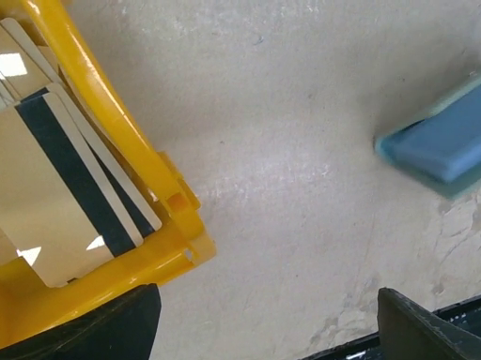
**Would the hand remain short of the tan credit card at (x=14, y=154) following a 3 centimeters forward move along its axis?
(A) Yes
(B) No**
(A)

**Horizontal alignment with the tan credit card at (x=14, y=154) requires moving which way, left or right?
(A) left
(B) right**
(A)

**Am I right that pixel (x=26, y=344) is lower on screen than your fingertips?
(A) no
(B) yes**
(B)

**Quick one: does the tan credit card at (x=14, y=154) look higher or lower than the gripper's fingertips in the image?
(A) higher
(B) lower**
(A)

